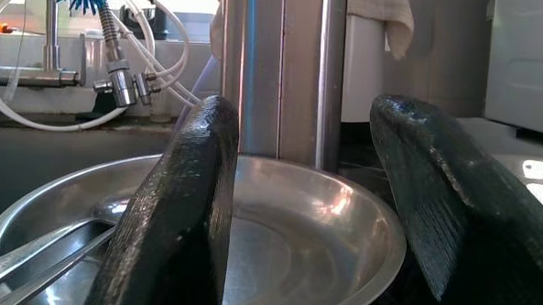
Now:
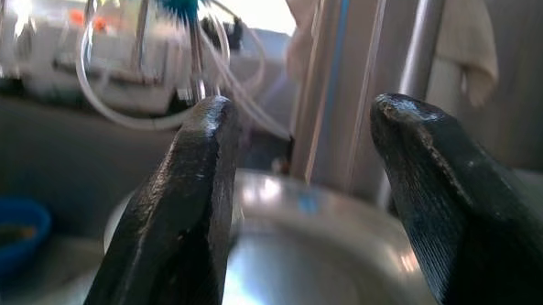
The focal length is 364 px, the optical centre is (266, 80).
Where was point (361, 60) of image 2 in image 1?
[274, 20]
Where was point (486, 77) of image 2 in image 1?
[405, 31]
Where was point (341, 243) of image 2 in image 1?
[273, 206]
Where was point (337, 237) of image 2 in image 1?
[270, 201]
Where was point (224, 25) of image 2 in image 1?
[144, 11]
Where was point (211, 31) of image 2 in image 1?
[132, 19]
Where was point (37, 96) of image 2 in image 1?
out of view
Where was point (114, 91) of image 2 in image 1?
[30, 96]
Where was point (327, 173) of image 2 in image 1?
[256, 141]
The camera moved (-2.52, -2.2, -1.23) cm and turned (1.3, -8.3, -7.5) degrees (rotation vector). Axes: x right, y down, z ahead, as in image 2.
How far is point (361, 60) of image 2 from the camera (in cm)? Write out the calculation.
Same point in image 1: (274, 20)
Lens distortion: small
With the camera's turn undone = (274, 20) rotated by (-1.3, 8.3, 7.5) degrees = (334, 33)
Parallax in x = 334 − 361 = -27 px
Pixels from centre = 334 − 266 = 68 px
Depth = (focal length × move right − pixels from centre × move ahead) ÷ parallax = (364 × (-2.52) − 68 × (-1.23)) ÷ (-27) = (-917.28 − (-83.64)) ÷ (-27) = -833.64 ÷ (-27) = 30.9 cm
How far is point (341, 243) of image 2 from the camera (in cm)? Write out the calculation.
Same point in image 1: (273, 206)
Lens distortion: small
With the camera's turn undone = (273, 206) rotated by (-1.3, 8.3, 7.5) degrees = (309, 220)
Parallax in x = 309 − 341 = -32 px
Pixels from centre = 309 − 266 = 43 px
Depth = (focal length × move right − pixels from centre × move ahead) ÷ parallax = (364 × (-2.52) − 43 × (-1.23)) ÷ (-32) = (-917.28 − (-52.89)) ÷ (-32) = -864.39 ÷ (-32) = 27.0 cm
